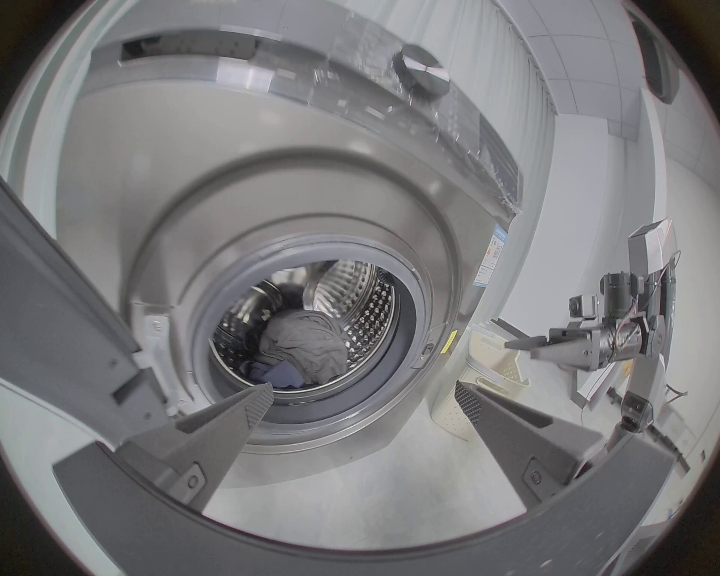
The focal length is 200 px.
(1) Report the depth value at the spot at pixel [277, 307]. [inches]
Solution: 18.0 inches.
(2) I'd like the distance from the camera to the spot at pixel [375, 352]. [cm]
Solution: 37.3 centimetres.
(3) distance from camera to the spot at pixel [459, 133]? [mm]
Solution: 155 millimetres.
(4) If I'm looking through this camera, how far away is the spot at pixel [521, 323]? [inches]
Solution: 71.7 inches.
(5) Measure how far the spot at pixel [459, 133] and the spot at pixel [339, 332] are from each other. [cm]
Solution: 40.4 centimetres.
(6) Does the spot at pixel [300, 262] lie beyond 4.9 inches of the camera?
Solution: Yes.
